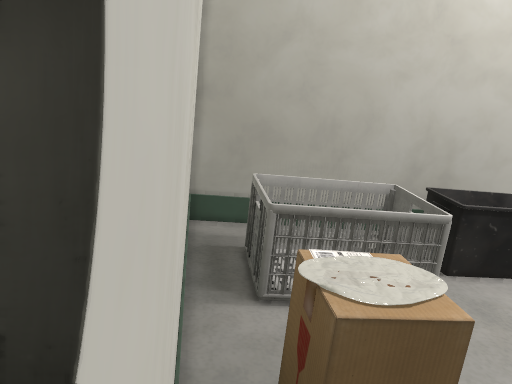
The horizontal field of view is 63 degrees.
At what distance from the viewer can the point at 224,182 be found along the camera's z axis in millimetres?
1815

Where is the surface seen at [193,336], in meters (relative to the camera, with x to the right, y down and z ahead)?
(-0.154, 0.355, 1.020)

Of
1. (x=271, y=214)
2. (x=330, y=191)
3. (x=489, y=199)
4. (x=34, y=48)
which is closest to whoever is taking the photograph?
(x=34, y=48)

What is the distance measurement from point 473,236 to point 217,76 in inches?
45.48

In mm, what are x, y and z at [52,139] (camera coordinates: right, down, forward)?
(-152, -39, 310)

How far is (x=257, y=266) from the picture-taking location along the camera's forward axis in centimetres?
126.5

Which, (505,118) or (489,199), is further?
(505,118)

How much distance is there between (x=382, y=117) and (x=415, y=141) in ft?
0.655

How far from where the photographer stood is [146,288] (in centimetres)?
4.7

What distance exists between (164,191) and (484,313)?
1.480 m

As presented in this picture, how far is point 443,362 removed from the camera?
0.576 meters

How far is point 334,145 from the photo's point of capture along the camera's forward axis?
1.836m

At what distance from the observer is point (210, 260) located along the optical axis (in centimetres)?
145.2

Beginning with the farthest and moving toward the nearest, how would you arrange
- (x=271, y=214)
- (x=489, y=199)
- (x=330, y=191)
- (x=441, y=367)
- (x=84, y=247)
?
1. (x=489, y=199)
2. (x=330, y=191)
3. (x=271, y=214)
4. (x=441, y=367)
5. (x=84, y=247)

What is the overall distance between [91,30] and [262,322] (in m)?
0.893

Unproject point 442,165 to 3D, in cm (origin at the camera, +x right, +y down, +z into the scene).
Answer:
(86.9, -12.3, 193.2)

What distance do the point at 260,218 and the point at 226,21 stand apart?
0.850m

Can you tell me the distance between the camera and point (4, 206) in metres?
0.237

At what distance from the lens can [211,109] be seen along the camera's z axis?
67.86 inches

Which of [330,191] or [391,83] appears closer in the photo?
[330,191]

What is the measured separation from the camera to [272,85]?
1.730 m

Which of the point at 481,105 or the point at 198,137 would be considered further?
the point at 481,105

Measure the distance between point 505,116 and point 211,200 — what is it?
140.0cm
